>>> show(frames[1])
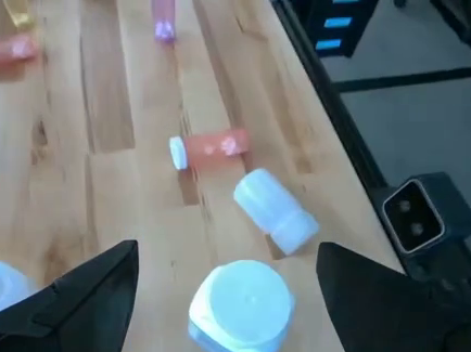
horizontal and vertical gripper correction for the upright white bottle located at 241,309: Right by 0.007 m; down by 0.046 m
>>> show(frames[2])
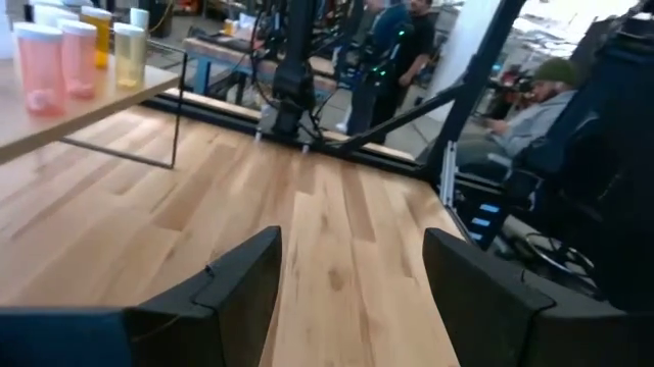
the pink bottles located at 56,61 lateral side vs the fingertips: Left
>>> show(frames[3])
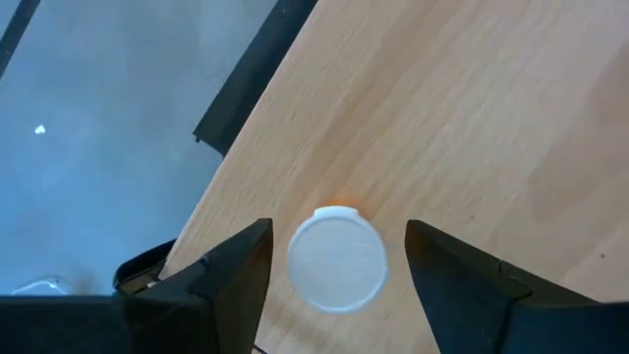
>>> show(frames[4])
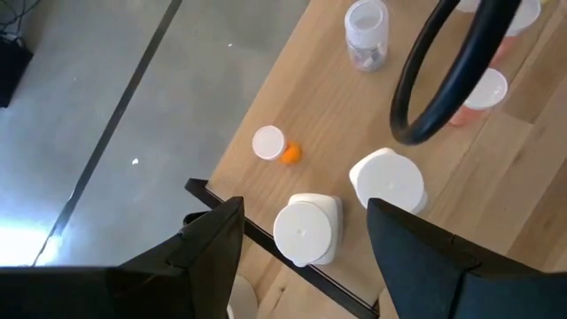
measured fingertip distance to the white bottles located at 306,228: 0.077 m
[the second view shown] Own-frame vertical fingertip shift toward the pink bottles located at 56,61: Up
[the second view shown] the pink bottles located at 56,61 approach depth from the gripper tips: 0.162 m
